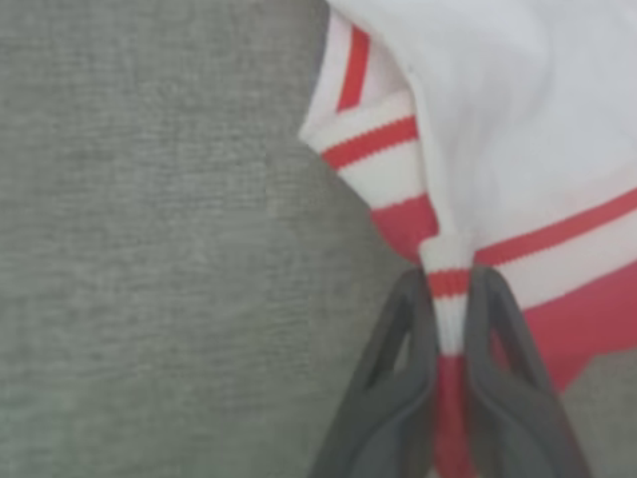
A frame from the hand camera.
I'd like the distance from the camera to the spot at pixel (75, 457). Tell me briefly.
Estimated at 143 millimetres.
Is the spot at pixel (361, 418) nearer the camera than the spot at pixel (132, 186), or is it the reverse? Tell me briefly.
Should be the spot at pixel (361, 418).
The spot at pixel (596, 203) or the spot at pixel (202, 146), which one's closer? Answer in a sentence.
The spot at pixel (596, 203) is in front.
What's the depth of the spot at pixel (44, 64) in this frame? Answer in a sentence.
That's 164 millimetres.
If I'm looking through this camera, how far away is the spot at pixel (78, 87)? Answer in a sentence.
Its depth is about 162 millimetres.
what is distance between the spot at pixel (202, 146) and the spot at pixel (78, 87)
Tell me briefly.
Roughly 31 millimetres.
